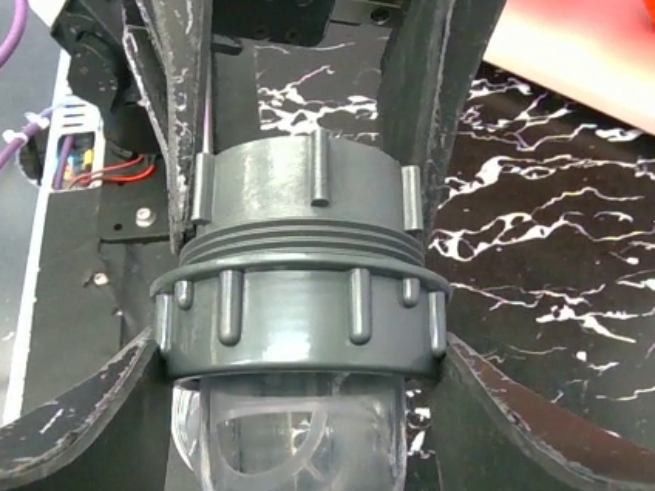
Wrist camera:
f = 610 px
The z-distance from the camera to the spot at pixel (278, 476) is 11.6cm.
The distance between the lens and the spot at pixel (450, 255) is 43.5cm.
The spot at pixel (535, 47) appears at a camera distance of 51.7cm.
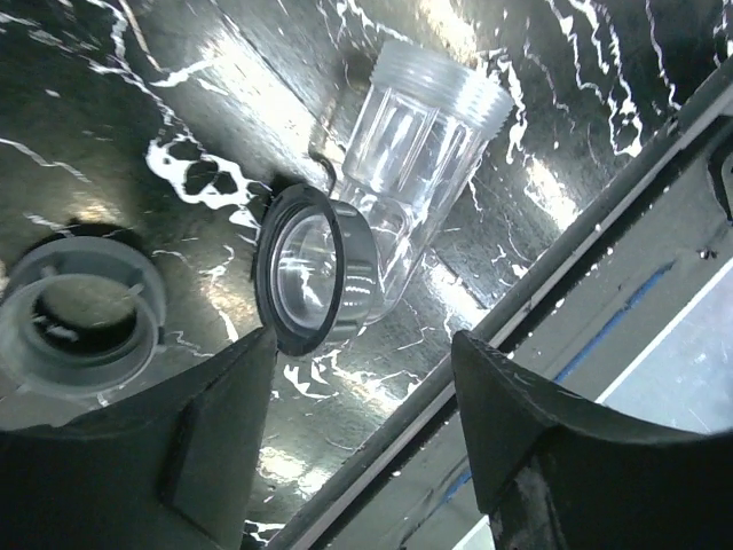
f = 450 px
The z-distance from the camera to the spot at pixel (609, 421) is 7.4cm.
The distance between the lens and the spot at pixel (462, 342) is 13.6cm.
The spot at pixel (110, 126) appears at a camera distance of 16.5cm.
